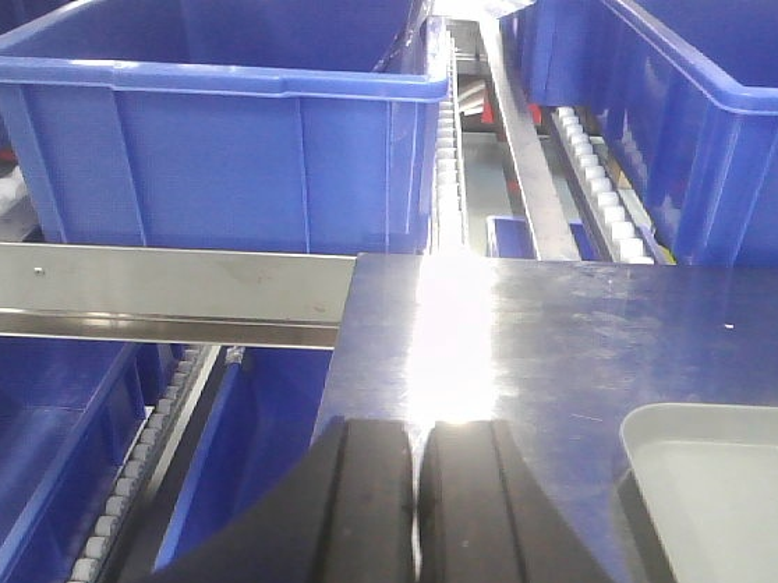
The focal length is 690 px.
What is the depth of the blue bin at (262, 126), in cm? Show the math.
Real size ≈ 31.9 cm
Endpoints: (7, 126), (435, 126)
Apparent size = 435 − 7 = 428 px
Depth = focal length × real size ÷ apparent size = 690 × 31.9 ÷ 428 = 51.4 cm
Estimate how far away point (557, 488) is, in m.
0.32
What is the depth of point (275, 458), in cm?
107.9
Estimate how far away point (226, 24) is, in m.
0.92
